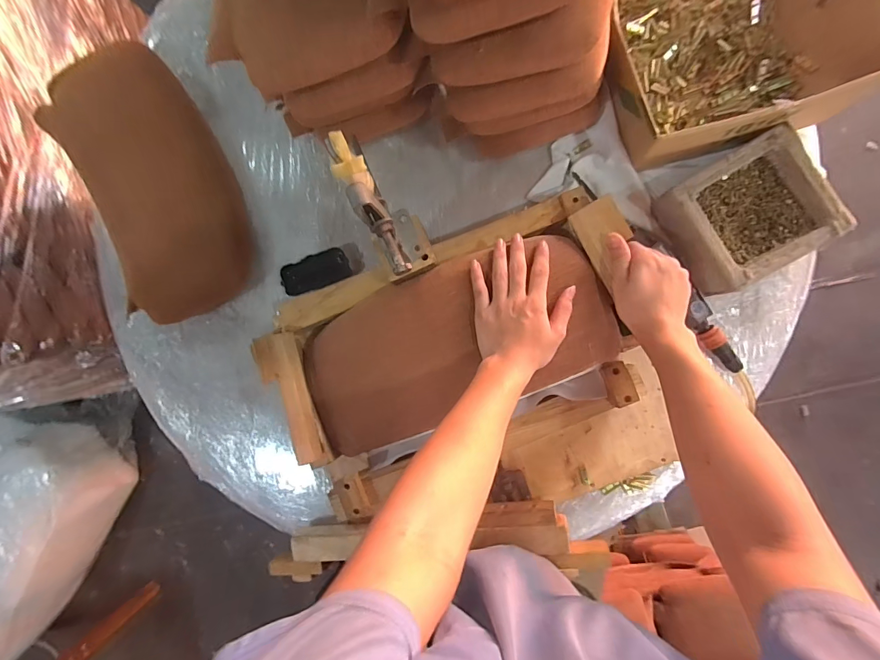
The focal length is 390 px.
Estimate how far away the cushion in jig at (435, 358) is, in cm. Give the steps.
Edge pixels: (310, 393), (602, 286)
True size ≈ 41.2 cm
Size in pixels = √((602 − 310)² + (393 − 286)²) = 311 px
Distance from the camera = focal length × true size / size in pixels = 390 × 41.2 / 311 = 51.7 cm
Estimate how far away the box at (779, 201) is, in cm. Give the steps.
Edge pixels: (676, 256), (821, 171)
True size ≈ 23.1 cm
Size in pixels = √((821 − 676)² + (256 − 171)²) = 168 px
Distance from the camera = focal length × true size / size in pixels = 390 × 23.1 / 168 = 53.6 cm
